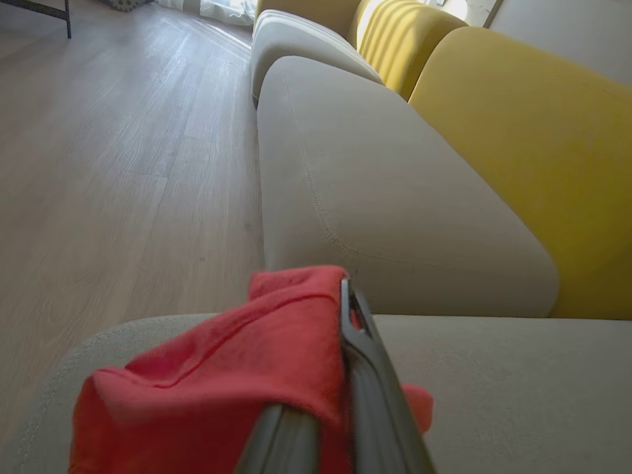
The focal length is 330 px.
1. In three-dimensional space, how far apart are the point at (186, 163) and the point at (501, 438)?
119.1 cm
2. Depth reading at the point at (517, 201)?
84.7 cm
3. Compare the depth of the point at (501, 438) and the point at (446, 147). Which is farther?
the point at (446, 147)
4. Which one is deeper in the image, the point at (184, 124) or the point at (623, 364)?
the point at (184, 124)
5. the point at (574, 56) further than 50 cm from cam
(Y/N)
Y
